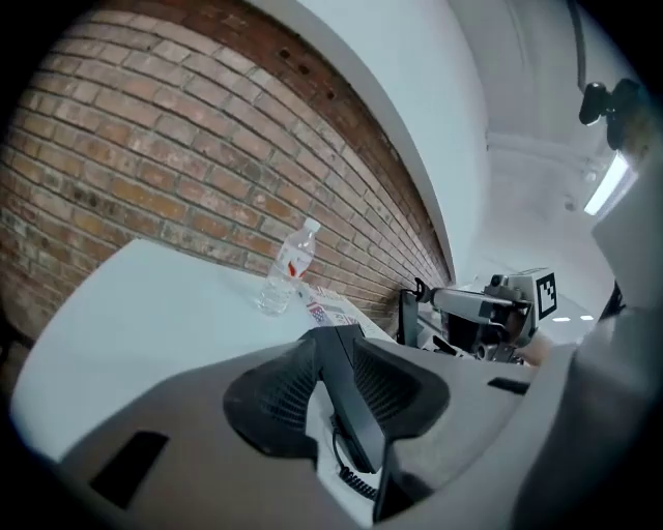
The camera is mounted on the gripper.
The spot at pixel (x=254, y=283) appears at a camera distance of 42.7 cm.
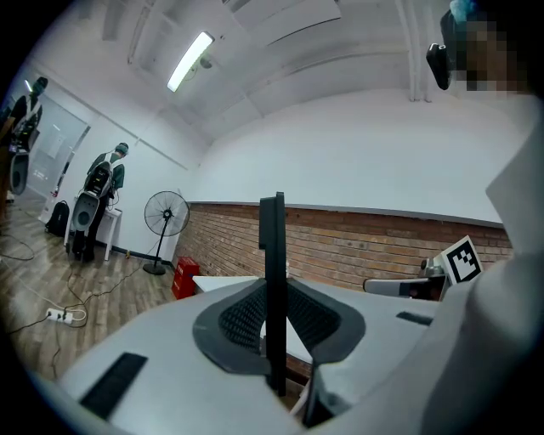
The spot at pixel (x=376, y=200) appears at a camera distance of 69.6 cm.
